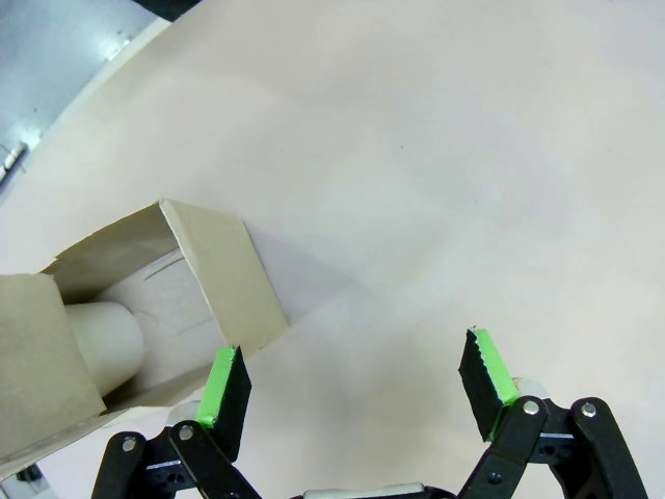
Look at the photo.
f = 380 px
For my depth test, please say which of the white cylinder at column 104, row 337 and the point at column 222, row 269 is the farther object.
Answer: white cylinder
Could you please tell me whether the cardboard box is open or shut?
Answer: The cardboard box is open.
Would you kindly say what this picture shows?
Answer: It shows a robotic gripper over a pale surface, near a cardboard box holding a white rounded object.
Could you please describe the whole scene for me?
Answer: An open cardboard box sits at the left on a pale, plain surface, with a white rounded object partly visible inside it. Two black gripper fingers with bright green parts reach in from the bottom edge. The rest of the pale surface is mostly empty, and a grey area shows beyond its curved edge at the top left.
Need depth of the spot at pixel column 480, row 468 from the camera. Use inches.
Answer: 2.8
